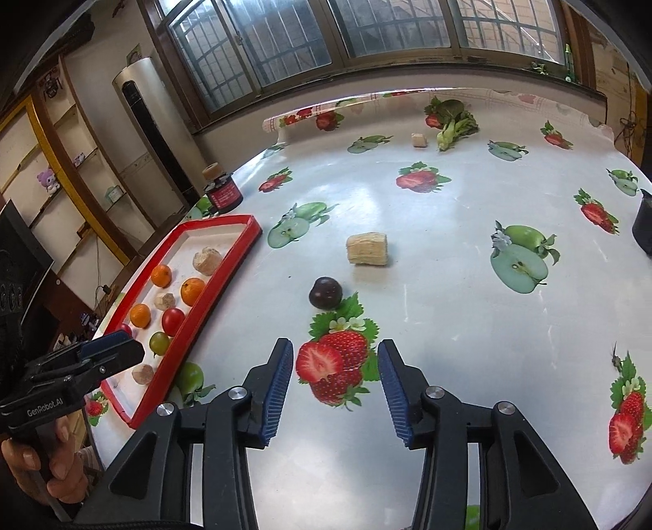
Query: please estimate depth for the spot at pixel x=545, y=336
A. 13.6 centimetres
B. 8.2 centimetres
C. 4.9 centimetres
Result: A.
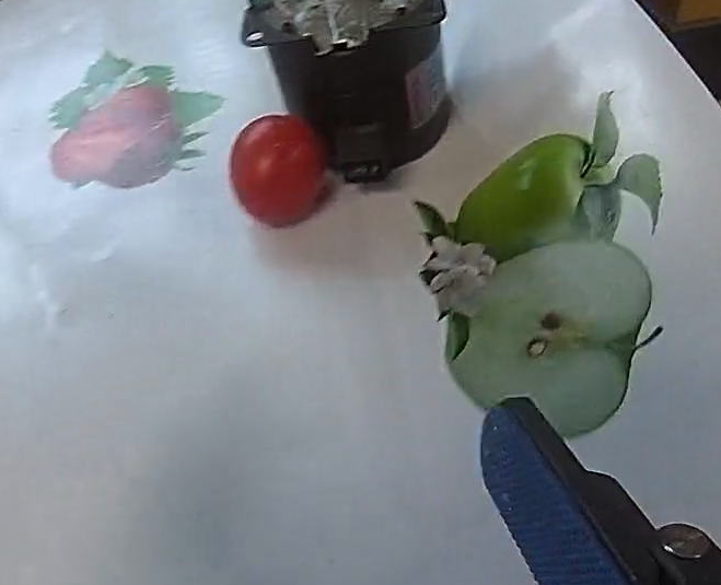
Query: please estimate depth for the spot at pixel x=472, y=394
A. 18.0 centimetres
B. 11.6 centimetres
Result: A.
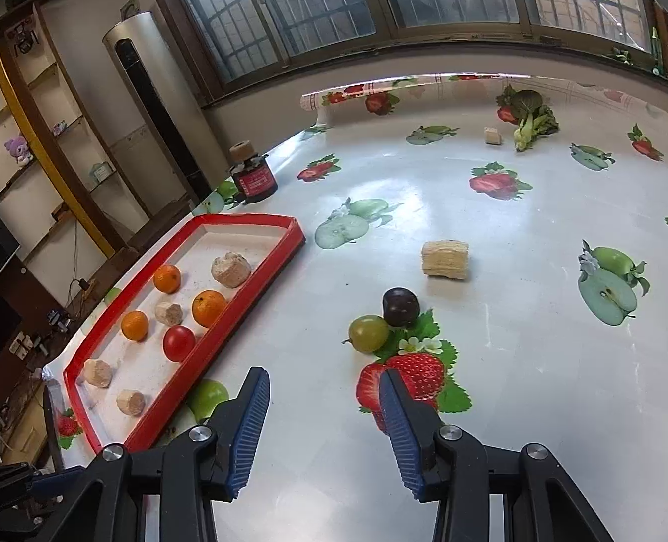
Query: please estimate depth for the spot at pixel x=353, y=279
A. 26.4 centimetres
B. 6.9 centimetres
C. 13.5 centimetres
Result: A.
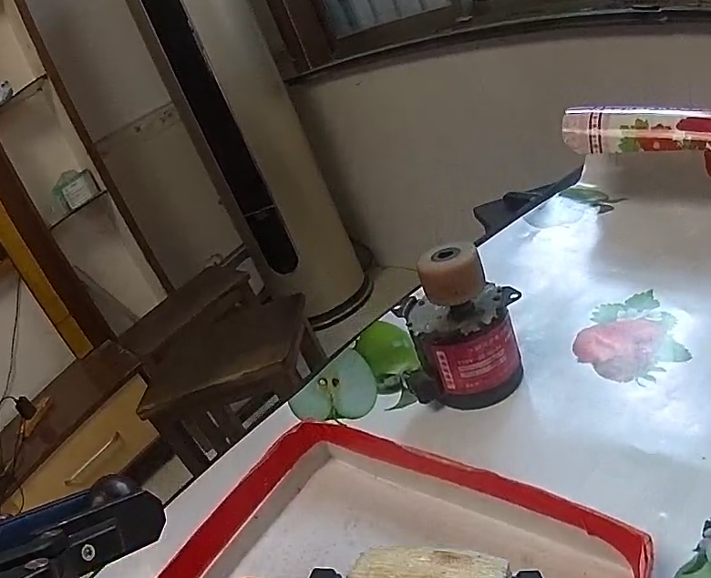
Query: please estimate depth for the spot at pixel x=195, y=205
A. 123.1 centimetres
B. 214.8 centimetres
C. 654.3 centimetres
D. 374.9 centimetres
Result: B.
